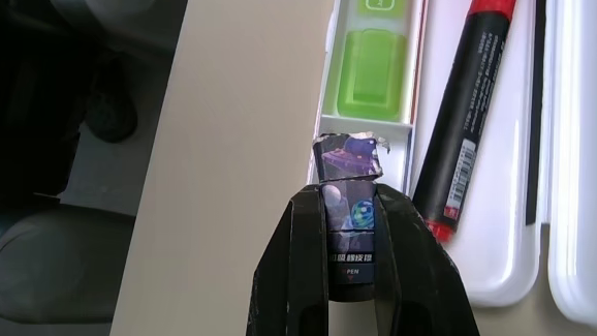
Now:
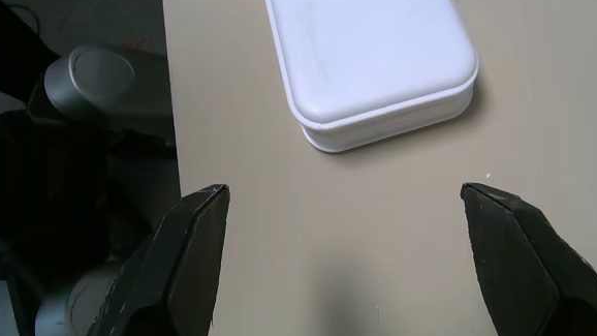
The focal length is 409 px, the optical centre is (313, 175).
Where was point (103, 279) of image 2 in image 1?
[42, 223]
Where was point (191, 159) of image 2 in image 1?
[152, 206]
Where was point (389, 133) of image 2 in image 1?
hidden
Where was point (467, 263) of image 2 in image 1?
out of view
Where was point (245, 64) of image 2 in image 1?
[260, 110]
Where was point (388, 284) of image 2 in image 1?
out of view
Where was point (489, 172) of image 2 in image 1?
out of view
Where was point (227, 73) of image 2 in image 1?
[235, 112]
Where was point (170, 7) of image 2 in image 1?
out of view
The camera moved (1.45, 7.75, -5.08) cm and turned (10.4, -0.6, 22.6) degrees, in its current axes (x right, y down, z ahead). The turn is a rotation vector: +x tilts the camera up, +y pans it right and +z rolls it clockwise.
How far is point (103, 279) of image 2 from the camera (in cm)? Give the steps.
Same point in image 1: (42, 223)
Lens distortion: small
With the camera's turn undone = (42, 223) rotated by (-10.4, 0.6, -22.6) degrees = (88, 406)
Parallax in y = 406 − 279 = 127 px
Pixels from centre = 406 − 175 = 231 px
Depth = (focal length × move down − pixels from centre × move ahead) / parallax = (409 × 7.75 − 231 × (-5.08)) / 127 = (3169.75 − (-1173.48)) / 127 = 4343.23 / 127 = 34.2 cm
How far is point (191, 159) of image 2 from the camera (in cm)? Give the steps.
Same point in image 1: (152, 206)
Lens distortion: small
With the camera's turn undone = (152, 206) rotated by (-10.4, 0.6, -22.6) degrees = (190, 343)
Parallax in y = 343 − 159 = 184 px
Pixels from centre = 343 − 175 = 168 px
Depth = (focal length × move down − pixels from centre × move ahead) / parallax = (409 × 7.75 − 168 × (-5.08)) / 184 = (3169.75 − (-853.44)) / 184 = 4023.19 / 184 = 21.9 cm
